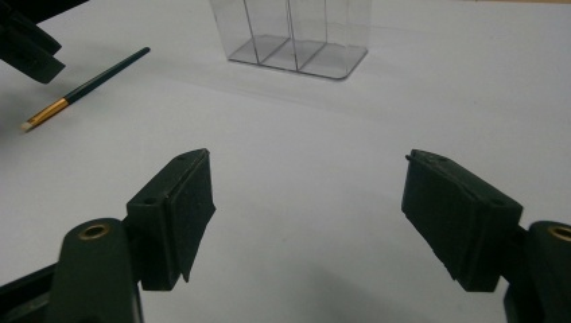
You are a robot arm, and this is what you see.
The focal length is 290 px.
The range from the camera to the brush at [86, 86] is 28.4 cm.
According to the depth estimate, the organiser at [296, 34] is 22.5 cm from the camera.
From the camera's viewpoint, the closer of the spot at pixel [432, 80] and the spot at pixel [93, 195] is the spot at pixel [93, 195].
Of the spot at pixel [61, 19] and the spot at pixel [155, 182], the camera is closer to the spot at pixel [155, 182].
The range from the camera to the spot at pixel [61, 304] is 4.6 cm.
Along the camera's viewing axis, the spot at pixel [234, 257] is 14.7 cm out.
